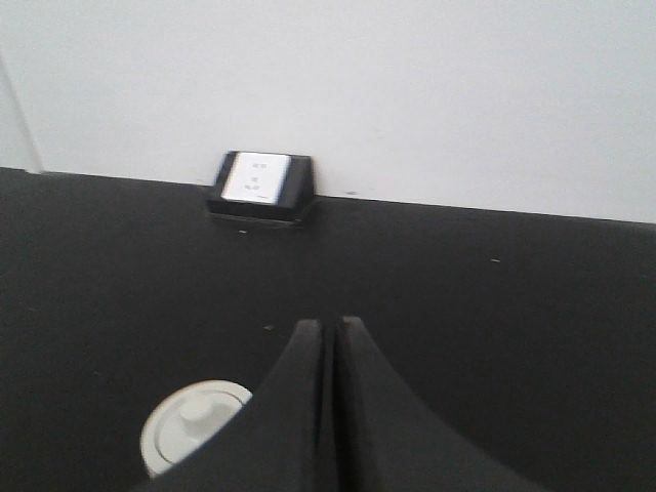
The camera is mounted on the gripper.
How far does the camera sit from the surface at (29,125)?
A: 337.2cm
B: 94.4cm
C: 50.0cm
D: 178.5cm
B: 94.4cm
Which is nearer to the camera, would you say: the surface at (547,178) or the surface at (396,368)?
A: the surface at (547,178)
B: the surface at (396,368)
B: the surface at (396,368)
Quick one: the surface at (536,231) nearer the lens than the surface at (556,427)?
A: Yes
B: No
B: No
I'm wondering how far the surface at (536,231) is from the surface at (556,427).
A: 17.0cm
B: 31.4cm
B: 31.4cm
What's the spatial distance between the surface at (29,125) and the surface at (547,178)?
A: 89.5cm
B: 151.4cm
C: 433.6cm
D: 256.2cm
A: 89.5cm
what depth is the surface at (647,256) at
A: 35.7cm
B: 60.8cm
B: 60.8cm
